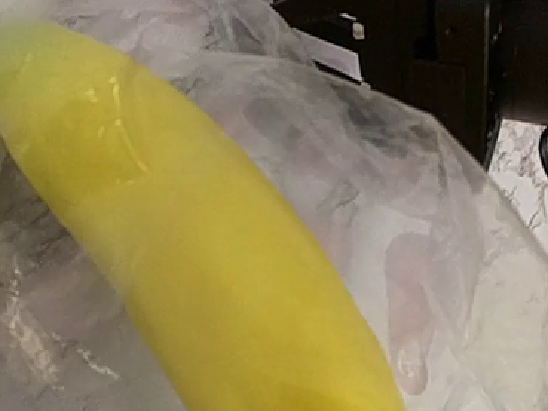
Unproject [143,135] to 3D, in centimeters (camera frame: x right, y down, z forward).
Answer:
(-2.2, -1.2, 8.4)

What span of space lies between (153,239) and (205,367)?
0.069ft

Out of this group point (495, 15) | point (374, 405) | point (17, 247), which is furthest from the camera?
point (17, 247)

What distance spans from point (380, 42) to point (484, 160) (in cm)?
4.7

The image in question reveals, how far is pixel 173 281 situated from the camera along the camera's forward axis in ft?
0.243

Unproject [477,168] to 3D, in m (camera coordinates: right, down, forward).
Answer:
(0.061, -0.012, 0.143)

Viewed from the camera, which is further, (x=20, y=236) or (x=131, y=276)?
(x=20, y=236)

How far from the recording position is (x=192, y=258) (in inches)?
2.92

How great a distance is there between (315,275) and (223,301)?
15mm

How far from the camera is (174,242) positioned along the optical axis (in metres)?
0.076

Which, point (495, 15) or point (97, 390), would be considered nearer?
point (495, 15)

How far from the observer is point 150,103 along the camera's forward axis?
88 millimetres

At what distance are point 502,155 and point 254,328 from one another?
0.919 ft

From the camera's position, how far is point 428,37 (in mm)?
132

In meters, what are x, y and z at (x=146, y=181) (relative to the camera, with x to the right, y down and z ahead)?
(-0.021, -0.004, 0.080)

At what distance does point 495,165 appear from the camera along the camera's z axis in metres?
0.293

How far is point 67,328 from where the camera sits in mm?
147

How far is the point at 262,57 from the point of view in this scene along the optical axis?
0.555 feet

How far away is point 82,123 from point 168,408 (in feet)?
0.364

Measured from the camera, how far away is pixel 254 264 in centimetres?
7.4

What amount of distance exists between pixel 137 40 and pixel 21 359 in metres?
0.110

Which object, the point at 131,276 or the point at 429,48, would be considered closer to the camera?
the point at 131,276

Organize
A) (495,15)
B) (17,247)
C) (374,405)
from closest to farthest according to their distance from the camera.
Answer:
(374,405)
(495,15)
(17,247)
